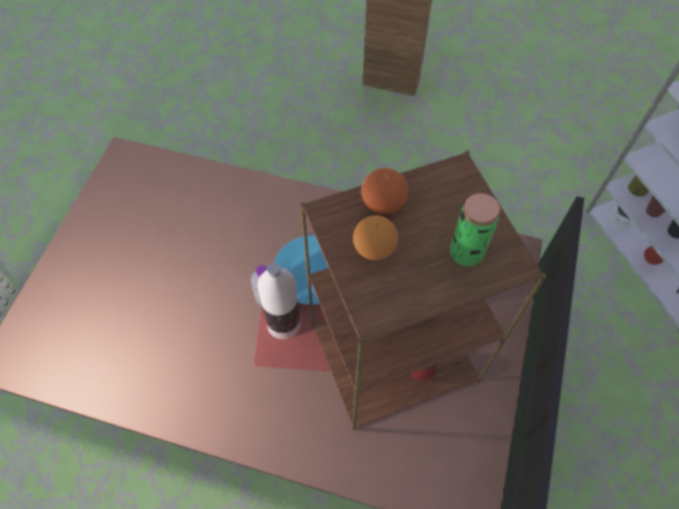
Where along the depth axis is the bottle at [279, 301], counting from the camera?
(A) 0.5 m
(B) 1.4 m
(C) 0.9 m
(B) 1.4 m
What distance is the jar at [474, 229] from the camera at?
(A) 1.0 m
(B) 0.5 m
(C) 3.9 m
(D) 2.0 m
(A) 1.0 m
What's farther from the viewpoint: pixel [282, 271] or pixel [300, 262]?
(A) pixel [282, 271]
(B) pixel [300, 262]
(B) pixel [300, 262]
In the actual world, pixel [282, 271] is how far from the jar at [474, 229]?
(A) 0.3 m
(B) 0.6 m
(B) 0.6 m
